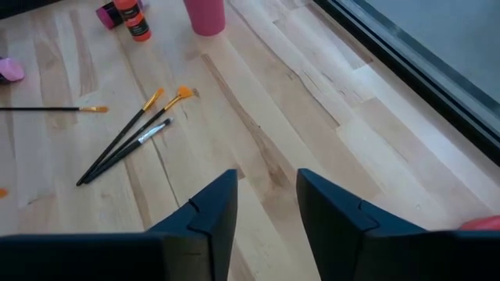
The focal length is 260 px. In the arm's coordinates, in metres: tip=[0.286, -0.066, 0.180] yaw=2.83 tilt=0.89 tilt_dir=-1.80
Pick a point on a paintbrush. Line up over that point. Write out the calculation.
Paintbrush: at (134, 145)
Going straight down, the gripper lands at: (276, 245)
Offset right in the picture ≈ -0.181 m
Offset up in the picture ≈ 0.124 m
Picture right, in the arm's axes = (cos(yaw), sin(yaw)) = (cos(2.83), sin(2.83)) = (-0.952, 0.307)
Picture up, in the arm's axes = (-sin(yaw), cos(yaw)) = (-0.307, -0.952)
Move = offset right * picture right + offset up * picture up = -0.181 * (-0.952, 0.307) + 0.124 * (-0.307, -0.952) = (0.134, -0.174) m
Target = tip + move = (0.286, -0.066) + (0.134, -0.174) = (0.420, -0.240) m
Length of the move = sqrt(0.134^2 + (-0.174)^2) = 0.220 m
Lined up before the move (within 0.02 m)? 0.220 >= 0.02, so no
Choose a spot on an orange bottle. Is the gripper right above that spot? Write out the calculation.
Orange bottle: at (143, 36)
Going straight down, the gripper lands at: (276, 245)
Offset right in the picture ≈ -0.210 m
Offset up in the picture ≈ 0.335 m
Picture right, in the arm's axes = (cos(yaw), sin(yaw)) = (cos(2.83), sin(2.83)) = (-0.952, 0.307)
Picture up, in the arm's axes = (-sin(yaw), cos(yaw)) = (-0.307, -0.952)
Move = offset right * picture right + offset up * picture up = -0.210 * (-0.952, 0.307) + 0.335 * (-0.307, -0.952) = (0.097, -0.383) m
Target = tip + move = (0.286, -0.066) + (0.097, -0.383) = (0.383, -0.449) m
Length of the move = sqrt(0.097^2 + (-0.383)^2) = 0.395 m
Lined up (within 0.02 m)? 0.395 >= 0.02, so no
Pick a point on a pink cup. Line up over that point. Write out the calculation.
Pink cup: at (212, 19)
Going straight down, the gripper lands at: (276, 245)
Offset right in the picture ≈ -0.085 m
Offset up in the picture ≈ 0.342 m
Picture right, in the arm's axes = (cos(yaw), sin(yaw)) = (cos(2.83), sin(2.83)) = (-0.952, 0.307)
Picture up, in the arm's axes = (-sin(yaw), cos(yaw)) = (-0.307, -0.952)
Move = offset right * picture right + offset up * picture up = -0.085 * (-0.952, 0.307) + 0.342 * (-0.307, -0.952) = (-0.024, -0.352) m
Target = tip + move = (0.286, -0.066) + (-0.024, -0.352) = (0.262, -0.418) m
Length of the move = sqrt((-0.024)^2 + (-0.352)^2) = 0.353 m
Lined up before the move (within 0.02 m)? 0.353 >= 0.02, so no
